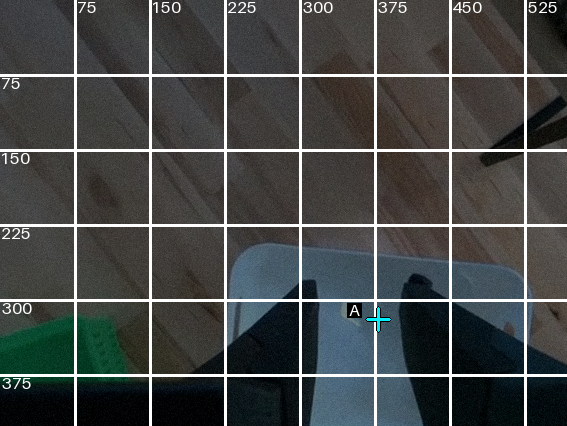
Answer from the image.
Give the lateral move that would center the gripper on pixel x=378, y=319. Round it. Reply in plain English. The left-right offset of pixel x=378, y=319 with respect to the end effector is 4 cm to the right.
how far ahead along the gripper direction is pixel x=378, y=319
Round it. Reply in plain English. The axial distance from the jaws to pixel x=378, y=319 is 20 cm.
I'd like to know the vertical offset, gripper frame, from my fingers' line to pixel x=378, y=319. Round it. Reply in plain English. The TCP, moving up or down in the tool frame to center on pixel x=378, y=319, needs to go 14 cm down.
